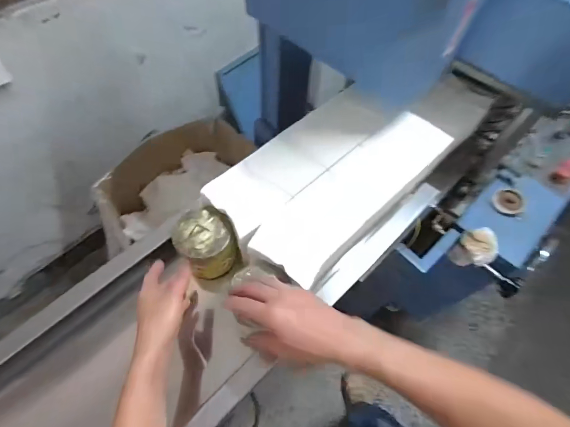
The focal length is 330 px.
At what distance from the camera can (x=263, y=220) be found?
0.52 metres

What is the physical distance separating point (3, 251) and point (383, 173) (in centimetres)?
144.1

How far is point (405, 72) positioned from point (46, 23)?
3.307ft

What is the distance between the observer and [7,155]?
1083 mm

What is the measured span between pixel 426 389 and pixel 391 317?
1.17m

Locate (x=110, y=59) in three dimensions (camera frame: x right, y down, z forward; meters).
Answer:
(-0.581, -0.514, 1.091)

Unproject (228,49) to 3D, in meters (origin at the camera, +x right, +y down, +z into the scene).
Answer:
(-0.230, -0.663, 1.346)

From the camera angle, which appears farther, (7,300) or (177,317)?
(7,300)

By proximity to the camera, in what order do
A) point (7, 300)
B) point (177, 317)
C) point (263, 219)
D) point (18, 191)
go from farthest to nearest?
point (7, 300), point (18, 191), point (263, 219), point (177, 317)

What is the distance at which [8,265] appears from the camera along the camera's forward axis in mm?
1285

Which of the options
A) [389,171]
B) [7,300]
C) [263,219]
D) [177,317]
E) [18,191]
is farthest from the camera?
[7,300]

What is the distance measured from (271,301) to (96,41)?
1091 mm

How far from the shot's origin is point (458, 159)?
744 mm

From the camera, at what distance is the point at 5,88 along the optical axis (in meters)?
0.94

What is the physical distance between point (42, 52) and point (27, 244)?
0.76 meters

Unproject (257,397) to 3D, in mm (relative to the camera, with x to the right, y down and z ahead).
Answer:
(-109, 721, 1309)

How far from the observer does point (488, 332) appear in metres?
1.41

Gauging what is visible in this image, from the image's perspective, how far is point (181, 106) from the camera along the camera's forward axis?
1.30 m

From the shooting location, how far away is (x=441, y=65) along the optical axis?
56.4cm

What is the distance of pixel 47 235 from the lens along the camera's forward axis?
4.409 ft

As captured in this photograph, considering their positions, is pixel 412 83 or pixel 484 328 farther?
pixel 484 328

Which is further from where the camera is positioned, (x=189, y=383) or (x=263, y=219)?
(x=189, y=383)

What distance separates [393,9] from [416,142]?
232 millimetres
